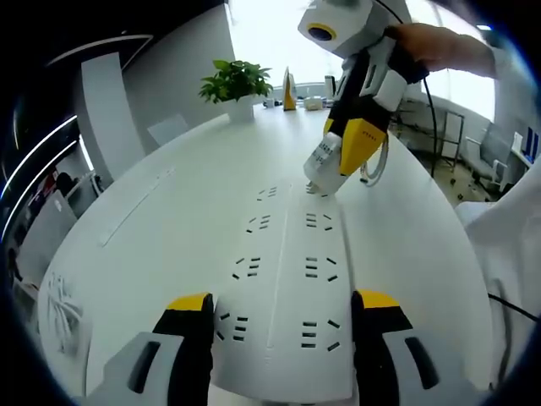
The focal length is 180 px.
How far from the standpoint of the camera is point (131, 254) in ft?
0.644

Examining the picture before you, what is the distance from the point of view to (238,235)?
0.636ft

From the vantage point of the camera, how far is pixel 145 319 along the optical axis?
11.9 centimetres

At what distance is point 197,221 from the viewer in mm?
228

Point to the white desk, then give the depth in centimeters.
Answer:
(186, 211), 25.1 centimeters

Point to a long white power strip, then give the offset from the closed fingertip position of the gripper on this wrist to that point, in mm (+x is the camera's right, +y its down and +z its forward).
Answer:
(287, 262), offset (9, -16, -6)

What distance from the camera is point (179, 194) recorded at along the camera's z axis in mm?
303

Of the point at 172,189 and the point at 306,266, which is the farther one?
the point at 172,189

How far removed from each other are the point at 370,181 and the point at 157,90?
3.288 metres

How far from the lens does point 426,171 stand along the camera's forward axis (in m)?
0.231

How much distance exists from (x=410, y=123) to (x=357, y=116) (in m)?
2.231

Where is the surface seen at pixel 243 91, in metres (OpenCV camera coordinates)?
(-0.164, -0.556, 0.686)

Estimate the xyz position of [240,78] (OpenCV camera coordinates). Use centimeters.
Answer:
(-17.5, -61.8, 64.7)

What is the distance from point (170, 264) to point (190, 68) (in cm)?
282.1

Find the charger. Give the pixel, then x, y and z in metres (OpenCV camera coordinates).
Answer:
(323, 157), at (0.040, -0.048, 0.152)

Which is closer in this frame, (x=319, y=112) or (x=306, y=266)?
(x=306, y=266)

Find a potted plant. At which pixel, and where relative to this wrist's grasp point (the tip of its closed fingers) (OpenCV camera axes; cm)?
[237,80], offset (-18.9, -65.6, 52.8)

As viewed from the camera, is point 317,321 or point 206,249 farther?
point 206,249

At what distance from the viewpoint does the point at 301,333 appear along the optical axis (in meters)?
0.081

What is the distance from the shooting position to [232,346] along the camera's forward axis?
0.255 feet

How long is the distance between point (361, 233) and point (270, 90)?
0.915 m
